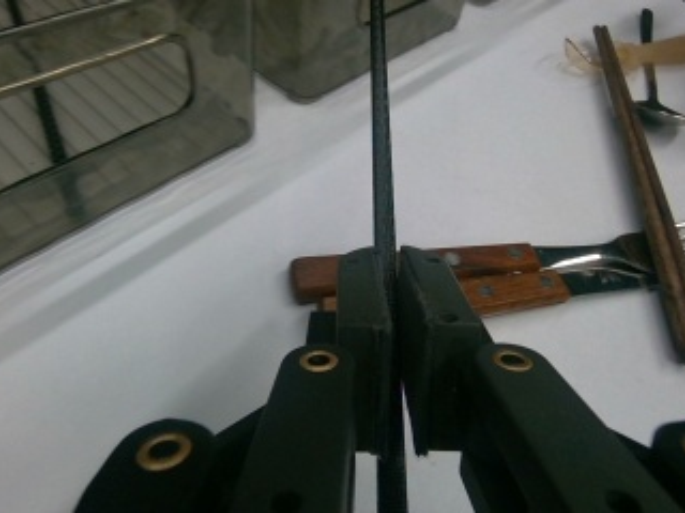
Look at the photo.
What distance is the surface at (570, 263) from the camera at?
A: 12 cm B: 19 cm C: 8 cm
B
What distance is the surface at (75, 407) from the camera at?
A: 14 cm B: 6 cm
A
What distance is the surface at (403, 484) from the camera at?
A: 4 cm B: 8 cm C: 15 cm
B
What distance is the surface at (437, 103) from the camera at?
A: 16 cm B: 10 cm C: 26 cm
C
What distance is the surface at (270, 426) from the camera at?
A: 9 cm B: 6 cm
B
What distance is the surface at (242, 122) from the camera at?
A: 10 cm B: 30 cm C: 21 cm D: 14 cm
C
